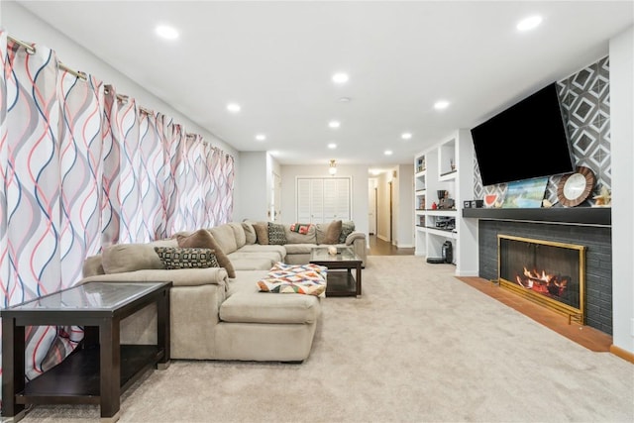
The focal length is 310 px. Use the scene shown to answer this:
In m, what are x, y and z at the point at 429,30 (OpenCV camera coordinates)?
(0.80, -1.30, 2.23)

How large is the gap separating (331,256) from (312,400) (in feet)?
8.75

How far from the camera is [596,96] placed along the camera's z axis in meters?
2.86

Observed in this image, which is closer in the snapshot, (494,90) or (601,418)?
(601,418)

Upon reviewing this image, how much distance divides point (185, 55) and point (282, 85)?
0.98 meters

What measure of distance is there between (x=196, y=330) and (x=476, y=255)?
4596 mm

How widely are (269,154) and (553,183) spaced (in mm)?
5415

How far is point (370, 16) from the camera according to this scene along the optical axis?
2070 mm

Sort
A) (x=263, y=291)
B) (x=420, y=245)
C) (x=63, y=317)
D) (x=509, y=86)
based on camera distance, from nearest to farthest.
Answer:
(x=63, y=317) < (x=263, y=291) < (x=509, y=86) < (x=420, y=245)

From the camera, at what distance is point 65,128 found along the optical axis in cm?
220

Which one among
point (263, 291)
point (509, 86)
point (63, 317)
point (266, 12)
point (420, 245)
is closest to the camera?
point (63, 317)

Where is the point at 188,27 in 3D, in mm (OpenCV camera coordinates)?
(-905, -1299, 2205)

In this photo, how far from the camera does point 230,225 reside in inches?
205

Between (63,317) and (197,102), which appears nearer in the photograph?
(63,317)

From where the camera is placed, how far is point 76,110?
230 cm

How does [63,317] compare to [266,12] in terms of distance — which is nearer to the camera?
[63,317]

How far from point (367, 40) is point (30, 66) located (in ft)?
7.26

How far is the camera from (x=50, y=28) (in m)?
2.19

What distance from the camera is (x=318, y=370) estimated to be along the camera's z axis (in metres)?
2.14

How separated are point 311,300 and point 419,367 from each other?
0.87 m

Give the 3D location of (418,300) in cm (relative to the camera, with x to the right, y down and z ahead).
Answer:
(122, 107, 376)

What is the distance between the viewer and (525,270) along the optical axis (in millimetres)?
3941

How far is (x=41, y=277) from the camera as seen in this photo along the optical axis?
1950mm
